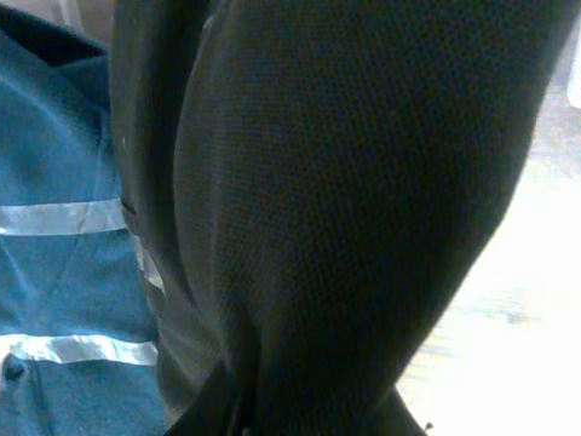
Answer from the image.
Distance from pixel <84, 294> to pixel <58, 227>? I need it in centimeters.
About 3.0 centimeters
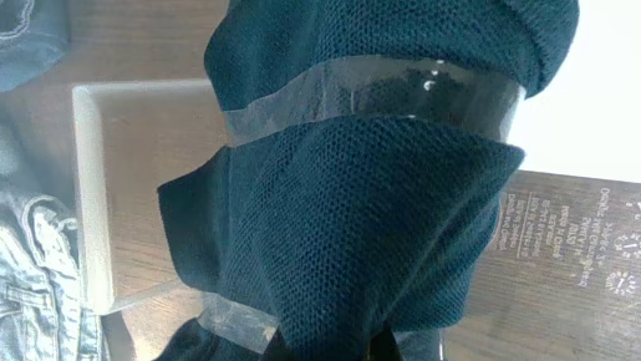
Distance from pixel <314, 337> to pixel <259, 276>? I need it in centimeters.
About 2.4 centimeters
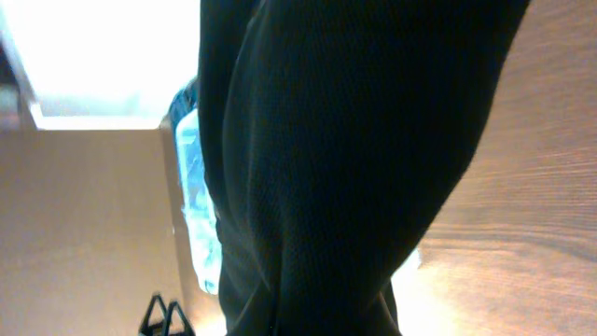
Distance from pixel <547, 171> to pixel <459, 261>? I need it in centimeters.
About 11.7 centimeters
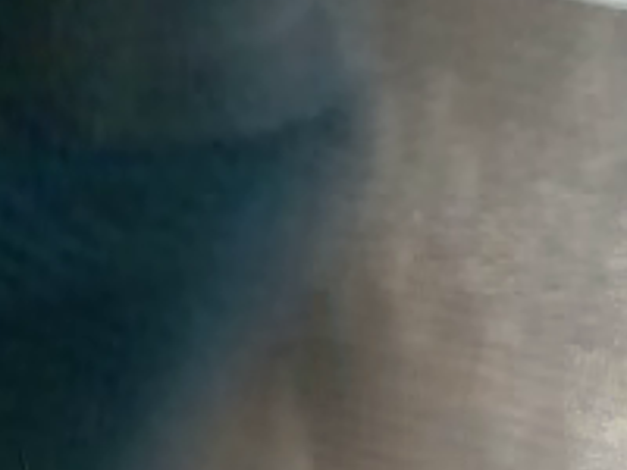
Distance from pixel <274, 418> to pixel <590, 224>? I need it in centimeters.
About 3.9 centimeters
